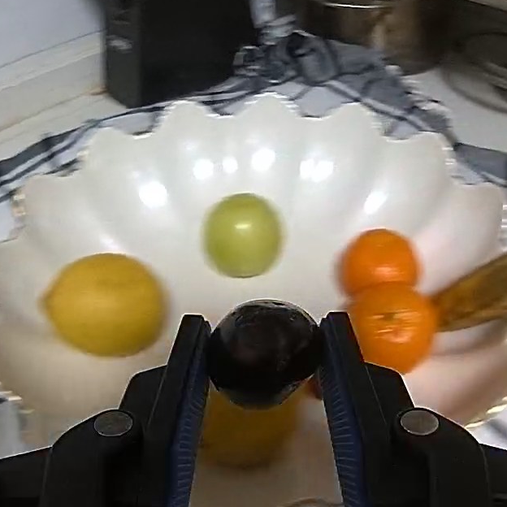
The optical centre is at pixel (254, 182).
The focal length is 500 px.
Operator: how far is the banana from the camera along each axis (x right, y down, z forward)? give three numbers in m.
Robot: (0.097, 0.041, 0.194)
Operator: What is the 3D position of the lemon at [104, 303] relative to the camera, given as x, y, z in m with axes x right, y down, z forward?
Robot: (-0.075, 0.051, 0.225)
